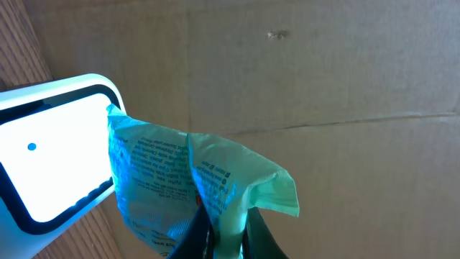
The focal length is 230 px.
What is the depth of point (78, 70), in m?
0.242
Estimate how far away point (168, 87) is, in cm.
24.6
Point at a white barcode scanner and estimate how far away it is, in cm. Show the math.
Pixel: (56, 173)
Opposite edges: (62, 80), (62, 232)
Apparent size = 232 - 80 = 152 px
Real size: about 9.1 cm
Depth = focal length * real size / apparent size = 230 * 9.1 / 152 = 13.8 cm
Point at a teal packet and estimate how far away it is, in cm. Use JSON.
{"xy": [180, 169], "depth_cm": 9.7}
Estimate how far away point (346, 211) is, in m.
0.294
